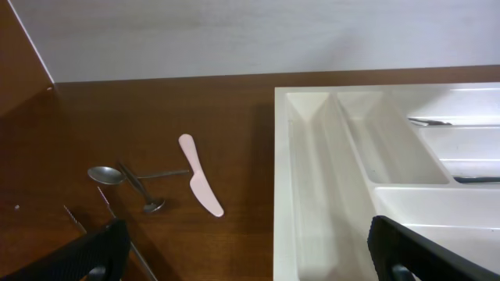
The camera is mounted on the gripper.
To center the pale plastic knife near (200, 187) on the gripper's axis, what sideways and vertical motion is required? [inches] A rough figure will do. To line the gripper up with the pale plastic knife near (200, 187) in its own frame, it should move 3 inches left and 5 inches down.
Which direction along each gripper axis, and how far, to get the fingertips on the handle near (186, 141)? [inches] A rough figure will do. Using the gripper's own axes, the move from the fingertips to the handle near (186, 141) is 4 inches left, 4 inches down and 11 inches forward.
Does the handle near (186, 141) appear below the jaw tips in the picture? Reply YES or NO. NO.
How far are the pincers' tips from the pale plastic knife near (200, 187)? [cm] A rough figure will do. Around 24 centimetres to the pale plastic knife near (200, 187).
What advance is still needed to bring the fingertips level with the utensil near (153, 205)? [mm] 166 millimetres from the fingertips.
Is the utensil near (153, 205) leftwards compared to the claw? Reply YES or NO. YES.
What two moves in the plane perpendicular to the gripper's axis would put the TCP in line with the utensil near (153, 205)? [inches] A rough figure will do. In the gripper frame, pointing the fingers straight at the utensil near (153, 205) calls for a shift of 5 inches left and 5 inches down.
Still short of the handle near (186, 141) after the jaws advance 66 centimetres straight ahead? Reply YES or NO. NO.
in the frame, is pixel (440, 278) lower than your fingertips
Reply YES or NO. YES.
